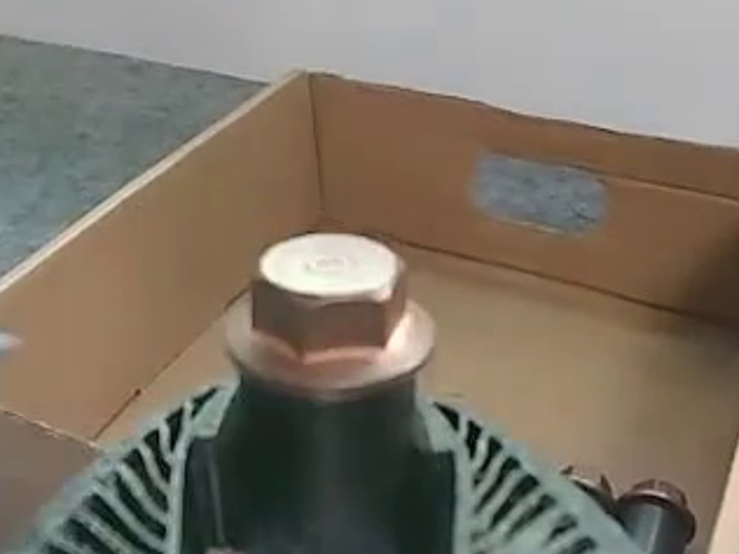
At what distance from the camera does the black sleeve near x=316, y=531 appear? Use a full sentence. Looking through the camera, the black sleeve near x=316, y=531 is about 11.1 cm away.
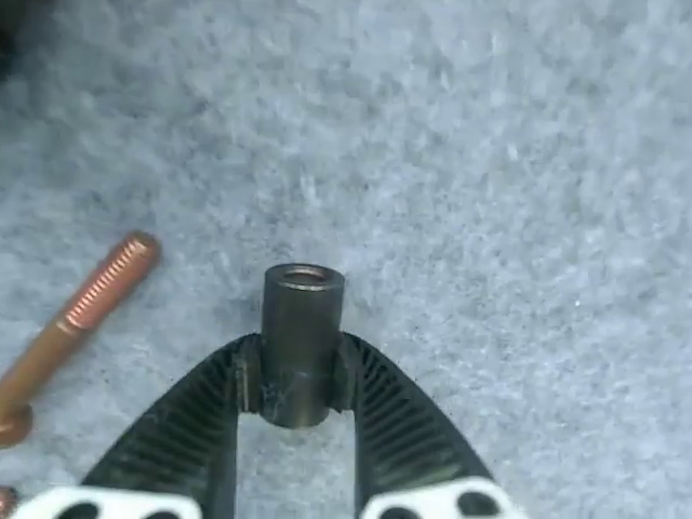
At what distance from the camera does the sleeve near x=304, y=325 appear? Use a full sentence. Looking through the camera, the sleeve near x=304, y=325 is about 10.5 cm away.
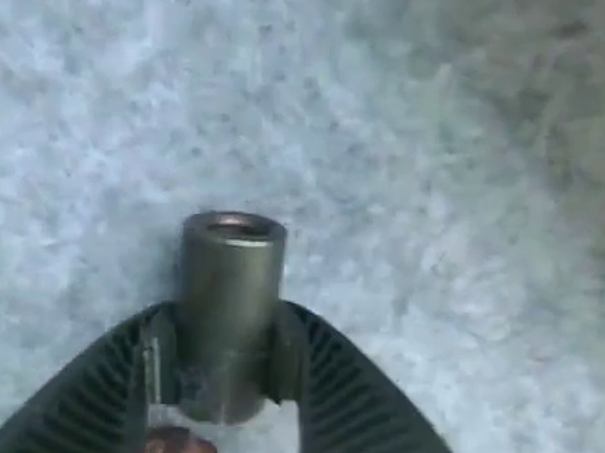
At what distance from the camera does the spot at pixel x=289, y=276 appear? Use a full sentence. Looking through the camera, the spot at pixel x=289, y=276 is about 13.8 cm away.
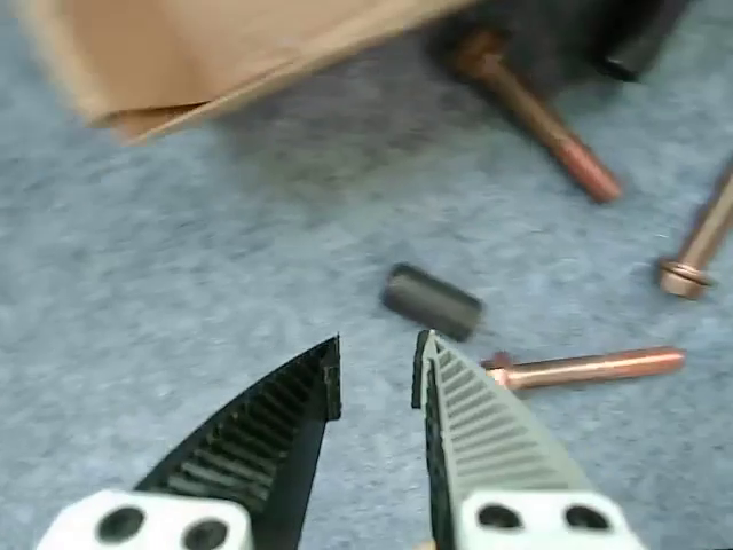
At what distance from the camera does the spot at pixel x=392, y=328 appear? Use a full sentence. Looking through the camera, the spot at pixel x=392, y=328 is about 19.0 cm away.
